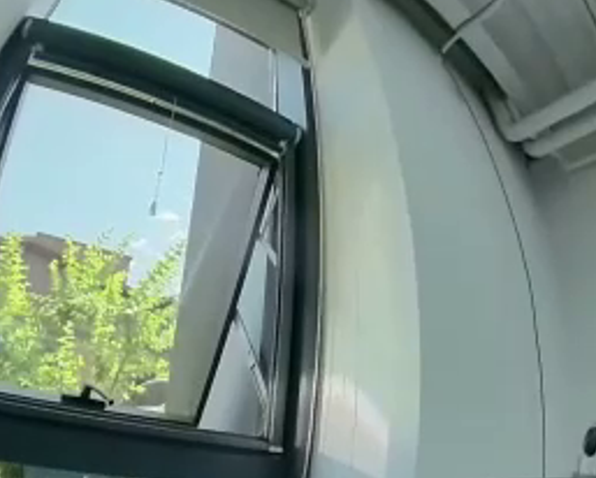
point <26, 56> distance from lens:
609 millimeters.
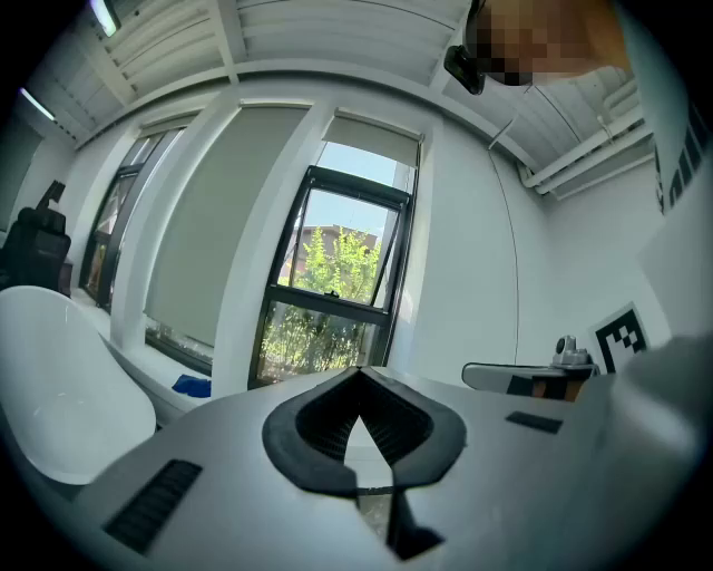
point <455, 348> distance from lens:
743 millimeters.
